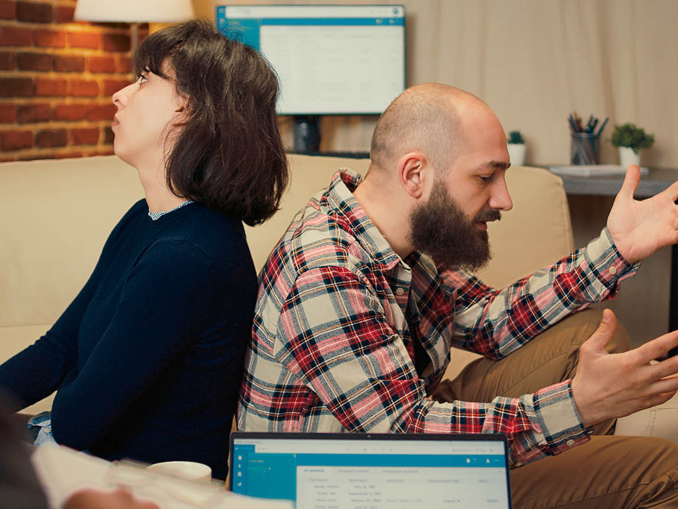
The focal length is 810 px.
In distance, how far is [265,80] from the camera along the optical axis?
3.91 feet

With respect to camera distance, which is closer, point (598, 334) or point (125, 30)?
point (598, 334)

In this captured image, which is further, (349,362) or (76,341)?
(76,341)

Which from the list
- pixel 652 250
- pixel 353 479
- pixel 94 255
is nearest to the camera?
pixel 353 479

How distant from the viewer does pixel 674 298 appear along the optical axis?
259 centimetres

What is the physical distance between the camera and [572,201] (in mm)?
3331

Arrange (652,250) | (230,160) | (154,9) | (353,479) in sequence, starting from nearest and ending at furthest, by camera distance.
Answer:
(353,479) → (230,160) → (652,250) → (154,9)

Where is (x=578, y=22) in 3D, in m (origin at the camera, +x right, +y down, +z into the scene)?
(0.96, -0.93, 3.26)

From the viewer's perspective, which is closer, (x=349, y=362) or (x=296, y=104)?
(x=349, y=362)

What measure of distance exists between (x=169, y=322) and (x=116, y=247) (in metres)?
0.32

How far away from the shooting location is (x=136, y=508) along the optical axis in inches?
13.3

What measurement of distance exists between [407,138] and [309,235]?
0.25m

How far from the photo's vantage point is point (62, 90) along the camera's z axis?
3.00 m

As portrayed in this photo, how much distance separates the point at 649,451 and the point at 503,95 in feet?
7.61

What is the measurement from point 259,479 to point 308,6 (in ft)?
8.37

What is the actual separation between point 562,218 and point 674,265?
90 centimetres

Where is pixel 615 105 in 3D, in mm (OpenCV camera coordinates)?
(1100, -592, 3256)

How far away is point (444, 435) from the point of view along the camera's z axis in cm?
95

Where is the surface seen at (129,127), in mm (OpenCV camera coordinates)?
(-306, -185, 1173)

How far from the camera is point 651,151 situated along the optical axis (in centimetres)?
319

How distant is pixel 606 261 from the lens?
1.40 m

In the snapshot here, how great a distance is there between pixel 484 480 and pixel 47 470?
0.69 meters

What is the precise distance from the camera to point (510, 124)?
11.1ft
